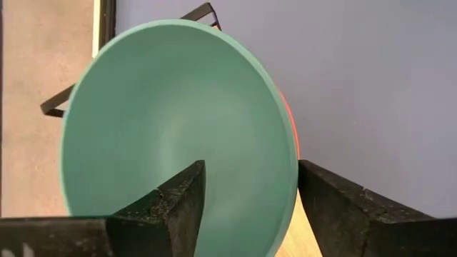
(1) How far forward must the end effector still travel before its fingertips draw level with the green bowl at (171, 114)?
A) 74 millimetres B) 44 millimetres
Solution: A) 74 millimetres
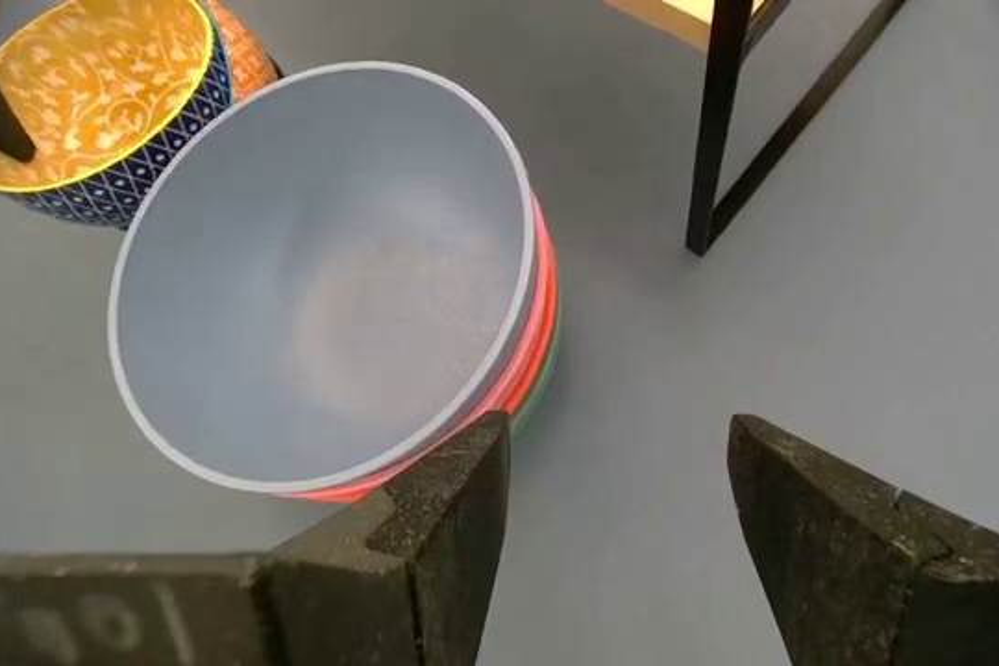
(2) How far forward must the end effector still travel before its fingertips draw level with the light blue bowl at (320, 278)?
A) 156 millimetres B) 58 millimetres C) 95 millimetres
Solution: A) 156 millimetres
